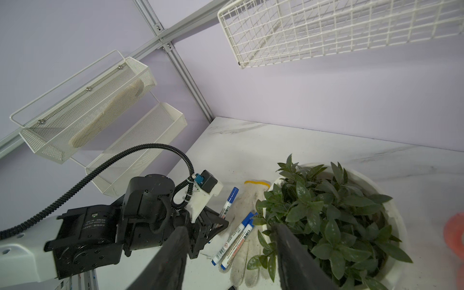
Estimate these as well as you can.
Sideways, where's the white glove compared to the fingertips, in cm? Leave out the unit. Count right as positive.
=> 7
how far is the blue cap at (234, 192) away from the gripper tips
In cm, please. Leave out the unit.
=> 33
